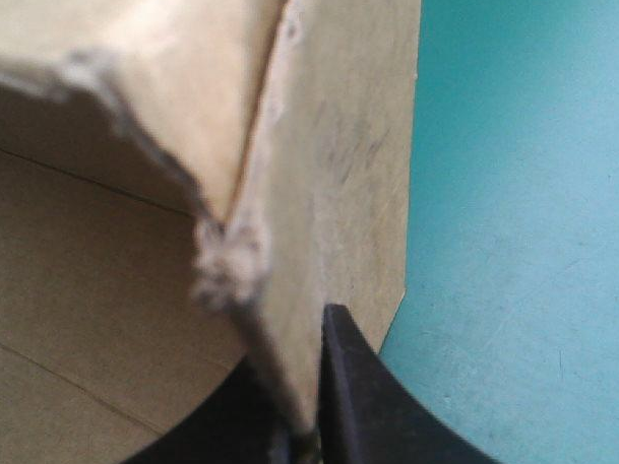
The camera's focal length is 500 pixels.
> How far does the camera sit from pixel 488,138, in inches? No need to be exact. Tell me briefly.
The z-distance from the camera to pixel 488,138 is 10 in.
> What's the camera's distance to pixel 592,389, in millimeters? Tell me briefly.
From the viewpoint of this photo, pixel 592,389 is 197 mm away.
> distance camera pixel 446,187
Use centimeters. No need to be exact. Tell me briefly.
Looking through the camera, pixel 446,187 is about 25 cm away.
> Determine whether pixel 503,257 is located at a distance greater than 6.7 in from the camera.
Yes
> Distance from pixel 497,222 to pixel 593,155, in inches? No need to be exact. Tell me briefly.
Pixel 497,222 lies at a distance from pixel 593,155 of about 2 in.
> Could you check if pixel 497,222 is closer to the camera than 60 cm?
Yes
